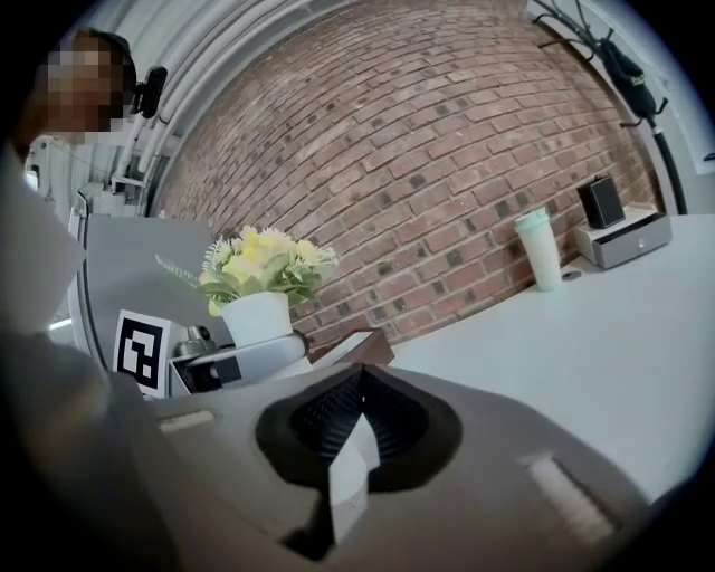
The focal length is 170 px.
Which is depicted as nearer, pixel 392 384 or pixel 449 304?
pixel 392 384

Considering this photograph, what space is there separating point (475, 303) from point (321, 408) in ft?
1.676

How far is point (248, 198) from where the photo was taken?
1.912 ft

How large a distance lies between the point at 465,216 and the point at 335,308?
0.483 m

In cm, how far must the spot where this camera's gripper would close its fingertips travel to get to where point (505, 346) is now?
33.7

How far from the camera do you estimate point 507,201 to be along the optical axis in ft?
1.188

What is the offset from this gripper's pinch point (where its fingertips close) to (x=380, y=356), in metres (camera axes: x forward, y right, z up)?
(0.306, 0.061, -0.141)

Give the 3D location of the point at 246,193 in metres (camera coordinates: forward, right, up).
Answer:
(0.583, -0.473, 0.369)

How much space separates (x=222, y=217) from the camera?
0.640 metres

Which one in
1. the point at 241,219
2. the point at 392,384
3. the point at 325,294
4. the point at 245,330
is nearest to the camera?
the point at 392,384

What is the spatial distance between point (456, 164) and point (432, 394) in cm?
55.6

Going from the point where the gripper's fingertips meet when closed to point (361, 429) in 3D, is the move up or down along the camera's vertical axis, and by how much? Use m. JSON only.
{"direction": "down", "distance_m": 0.213}

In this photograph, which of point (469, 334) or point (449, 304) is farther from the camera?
point (449, 304)

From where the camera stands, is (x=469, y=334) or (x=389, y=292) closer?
(x=469, y=334)

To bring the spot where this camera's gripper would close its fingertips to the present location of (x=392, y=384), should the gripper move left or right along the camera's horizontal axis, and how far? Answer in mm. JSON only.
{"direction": "right", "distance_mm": 24}

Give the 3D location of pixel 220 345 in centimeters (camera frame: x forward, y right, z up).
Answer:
(46.1, -47.3, -21.8)

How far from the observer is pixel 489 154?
0.350 meters

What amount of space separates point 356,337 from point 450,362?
0.255m

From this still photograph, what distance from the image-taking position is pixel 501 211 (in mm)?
374

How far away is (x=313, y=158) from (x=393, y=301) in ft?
1.784

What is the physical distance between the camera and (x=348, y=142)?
0.451m

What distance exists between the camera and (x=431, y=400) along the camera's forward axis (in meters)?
0.060

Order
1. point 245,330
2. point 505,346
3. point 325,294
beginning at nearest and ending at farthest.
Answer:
point 245,330 → point 505,346 → point 325,294

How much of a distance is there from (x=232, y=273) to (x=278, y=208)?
49.5 cm

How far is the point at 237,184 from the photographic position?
0.591 meters

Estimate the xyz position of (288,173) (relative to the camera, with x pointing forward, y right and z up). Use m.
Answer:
(0.520, -0.253, 0.388)

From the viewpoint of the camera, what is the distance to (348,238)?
504 mm
